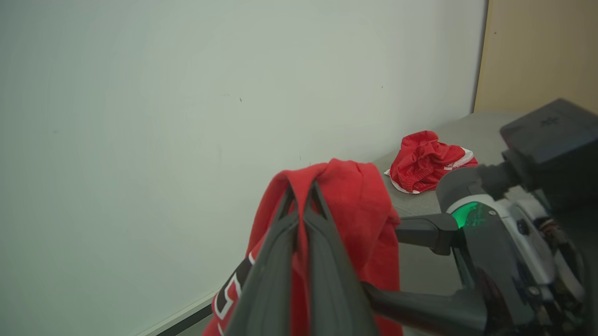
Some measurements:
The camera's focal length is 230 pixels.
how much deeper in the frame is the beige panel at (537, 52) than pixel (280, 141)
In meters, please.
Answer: The beige panel at (537, 52) is farther by 0.268 meters.
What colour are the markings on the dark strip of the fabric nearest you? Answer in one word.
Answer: White
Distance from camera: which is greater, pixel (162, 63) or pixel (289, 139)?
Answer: Pixel (289, 139).
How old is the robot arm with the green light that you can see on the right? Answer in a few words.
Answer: Can't tell from the photo
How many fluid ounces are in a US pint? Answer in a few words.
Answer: 16 fluid ounces
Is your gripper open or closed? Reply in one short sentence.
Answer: My gripper is closed on a red cloth.
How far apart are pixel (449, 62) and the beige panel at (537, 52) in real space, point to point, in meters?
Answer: 0.359 meters
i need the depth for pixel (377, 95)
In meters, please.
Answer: It's roughly 0.840 meters from the lens.
